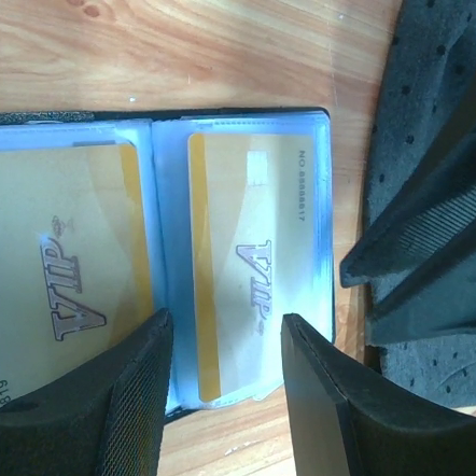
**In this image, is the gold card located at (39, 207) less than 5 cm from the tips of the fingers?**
no

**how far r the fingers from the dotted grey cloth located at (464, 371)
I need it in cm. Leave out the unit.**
20.9

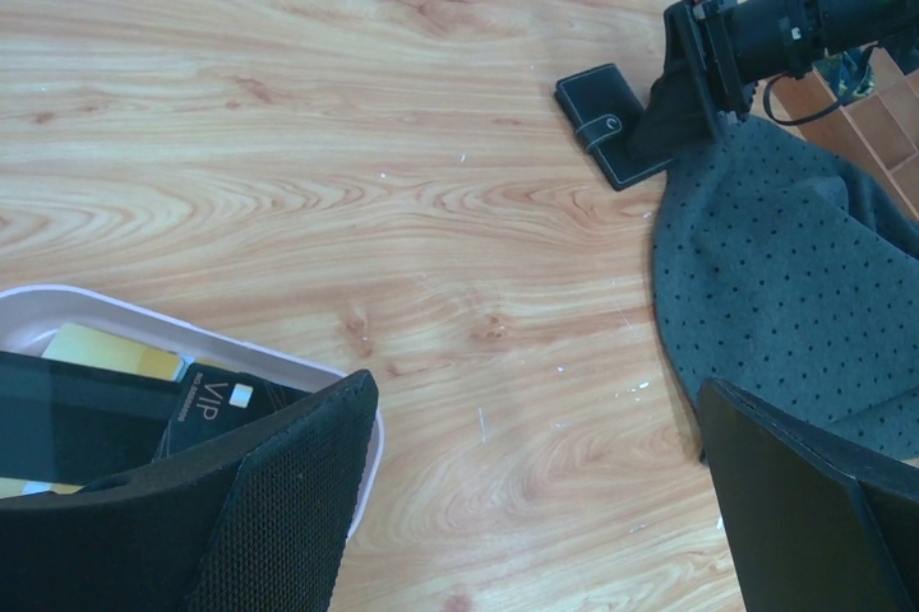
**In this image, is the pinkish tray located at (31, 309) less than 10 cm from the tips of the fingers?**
no

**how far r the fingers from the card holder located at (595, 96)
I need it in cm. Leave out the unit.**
38.4

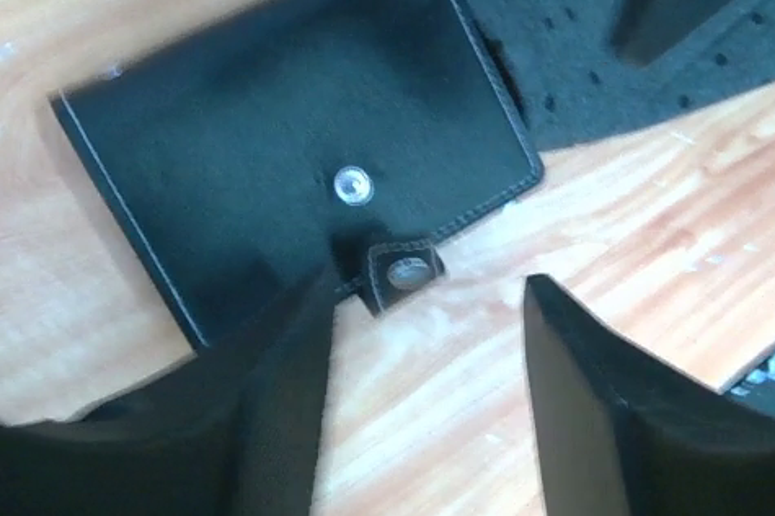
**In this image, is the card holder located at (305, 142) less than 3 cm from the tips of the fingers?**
no

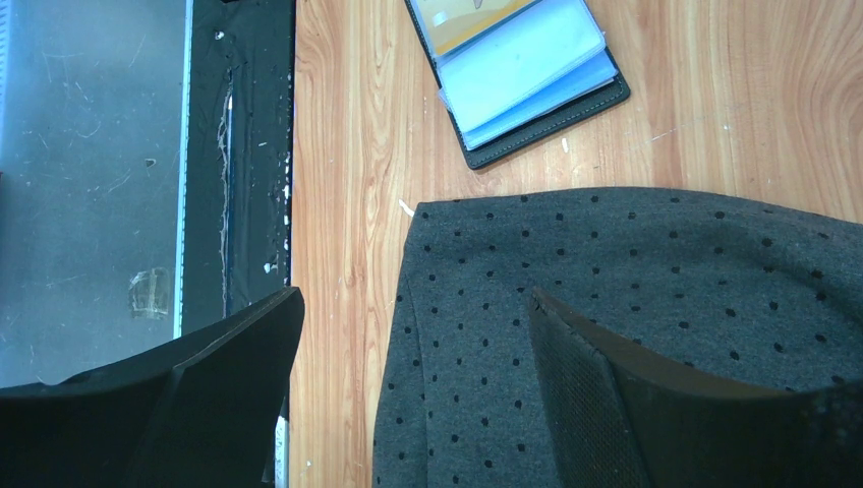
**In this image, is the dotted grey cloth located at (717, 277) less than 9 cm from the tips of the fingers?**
no

